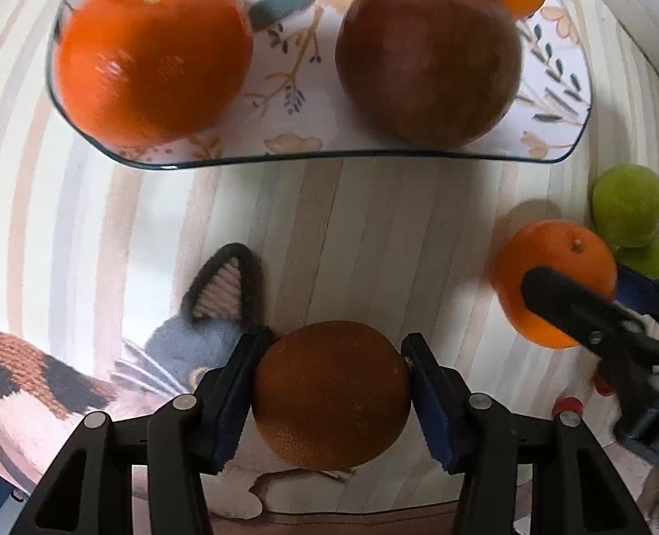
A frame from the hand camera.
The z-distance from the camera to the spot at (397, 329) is 6 inches.
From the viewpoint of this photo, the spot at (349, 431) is 4 inches away.
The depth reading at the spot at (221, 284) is 5 inches.
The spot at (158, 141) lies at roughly 3 inches from the camera.
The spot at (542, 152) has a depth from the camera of 5 inches.
